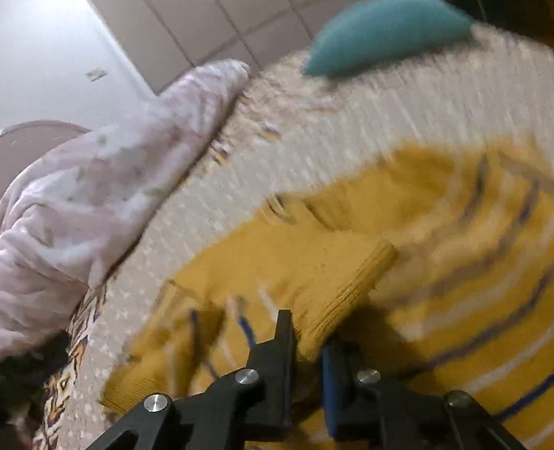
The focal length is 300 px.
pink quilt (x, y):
(80, 208)
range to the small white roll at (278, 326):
no small white roll in this image
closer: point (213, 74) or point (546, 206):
point (546, 206)
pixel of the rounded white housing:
rounded white housing not found
